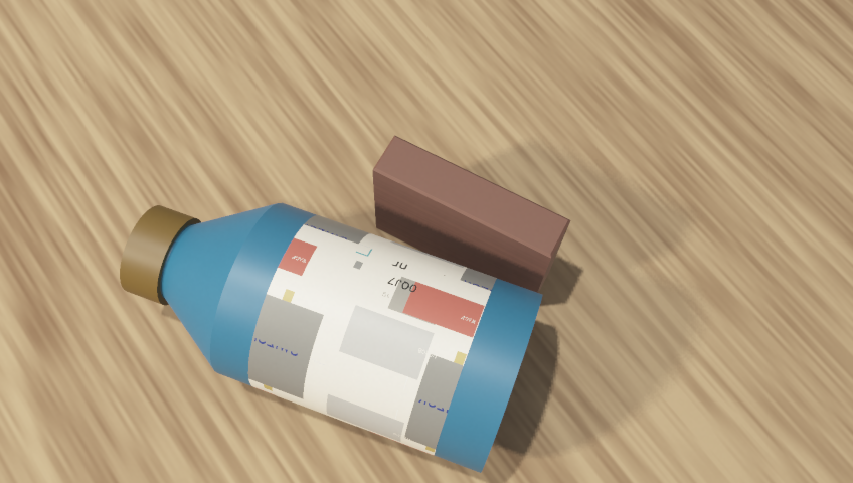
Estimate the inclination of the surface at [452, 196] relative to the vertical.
Around 90 degrees.

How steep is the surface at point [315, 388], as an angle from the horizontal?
Around 63 degrees.

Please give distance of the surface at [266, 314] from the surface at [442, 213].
Around 0.07 meters.

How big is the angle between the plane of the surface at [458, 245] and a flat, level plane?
Around 90 degrees.

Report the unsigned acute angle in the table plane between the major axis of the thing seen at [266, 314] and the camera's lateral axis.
Around 20 degrees.

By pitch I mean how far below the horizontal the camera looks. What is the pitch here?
Around 67 degrees.

